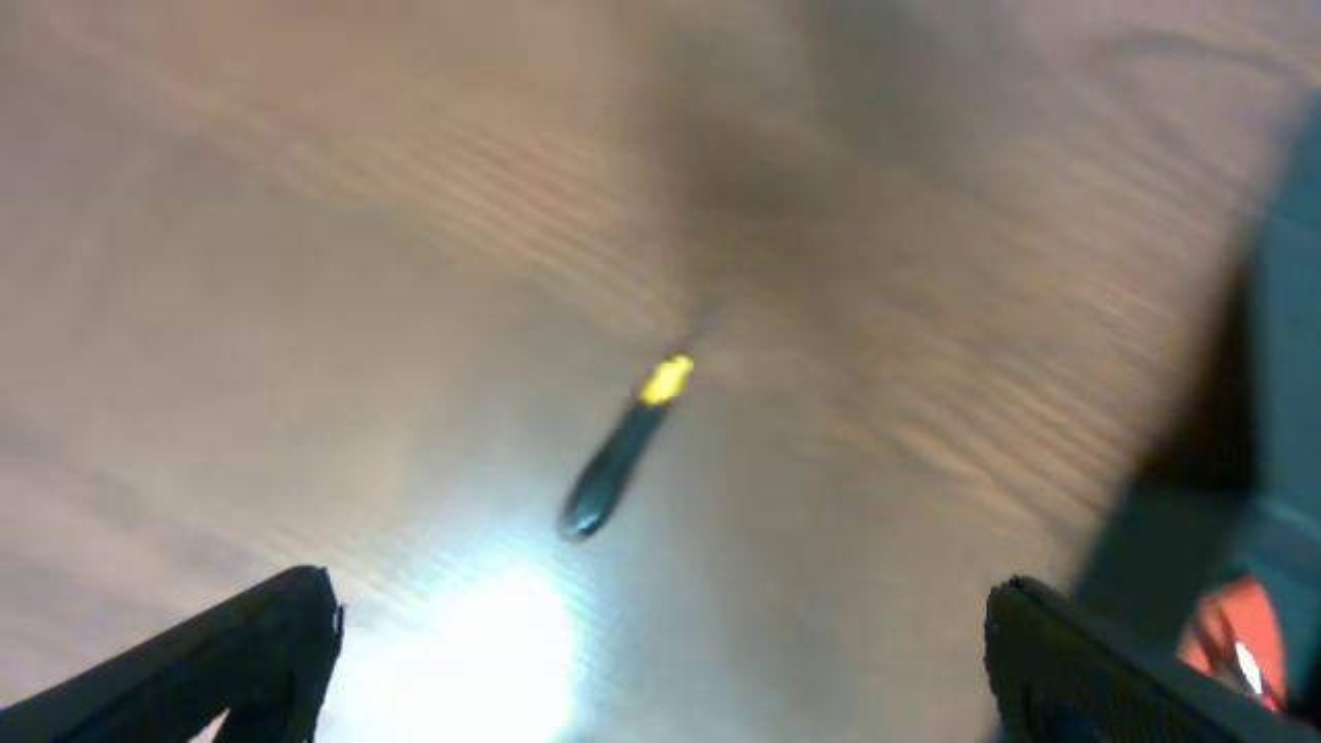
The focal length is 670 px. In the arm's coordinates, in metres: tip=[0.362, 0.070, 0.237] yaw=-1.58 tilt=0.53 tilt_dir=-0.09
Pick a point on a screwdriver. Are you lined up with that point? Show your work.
Screwdriver: pixel (603, 481)
Spot straight below the gripper: (639, 475)
Offset right in the image: about -0.018 m
Offset up in the image: about -0.001 m
Image right, in the arm's axes = (cos(yaw), sin(yaw)) = (cos(-1.58), sin(-1.58)) = (-0.009, -1.000)
Image up, in the arm's axes = (-sin(yaw), cos(yaw)) = (1.000, -0.009)
Move = offset right * image right + offset up * image up = -0.018 * (-0.009, -1.000) + (-0.001) * (1.000, -0.009) = (-0.001, 0.018) m
Target = tip + move = (0.362, 0.070) + (-0.001, 0.018) = (0.361, 0.088) m
Distance to move = sqrt((-0.001)^2 + 0.018^2) = 0.018 m
Lined up (within 0.02 m)? 0.018 < 0.02, so yes
